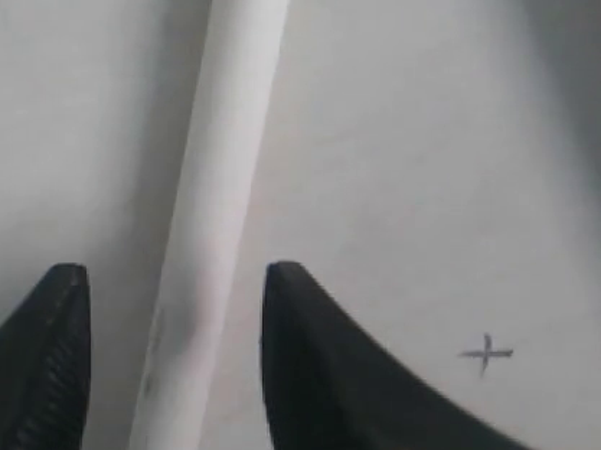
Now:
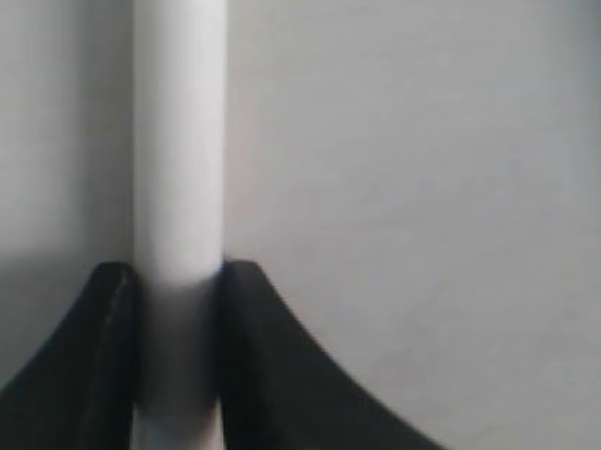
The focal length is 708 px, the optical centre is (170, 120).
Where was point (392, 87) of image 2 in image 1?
[335, 29]
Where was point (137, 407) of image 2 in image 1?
moved
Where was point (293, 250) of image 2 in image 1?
[270, 172]
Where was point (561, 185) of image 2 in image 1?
[479, 95]
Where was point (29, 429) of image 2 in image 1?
on the gripper
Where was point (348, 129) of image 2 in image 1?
[303, 67]
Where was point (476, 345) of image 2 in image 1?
[427, 236]
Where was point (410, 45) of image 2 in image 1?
out of view
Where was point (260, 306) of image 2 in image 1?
on the gripper
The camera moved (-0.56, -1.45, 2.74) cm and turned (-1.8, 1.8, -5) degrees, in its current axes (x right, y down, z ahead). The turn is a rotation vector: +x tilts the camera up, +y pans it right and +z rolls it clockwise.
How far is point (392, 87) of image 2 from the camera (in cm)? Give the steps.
Same point in image 1: (335, 29)
Lens distortion: small
Without the rotation = (335, 29) rotated by (1.8, -1.8, 5) degrees = (321, 21)
Disparity in x = 321 - 392 = -71 px
Pixels from centre = 321 - 170 = 151 px
Depth = (focal length × move right - pixels from centre × move ahead) / disparity = (708 × (-0.56) - 151 × 2.74) / (-71) = (-396.48 - 413.74) / (-71) = -810.22 / (-71) = 11.4 cm
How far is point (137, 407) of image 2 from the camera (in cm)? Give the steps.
Same point in image 1: it moved, so can't triangulate
Estimated depth ≈ 11.4 cm
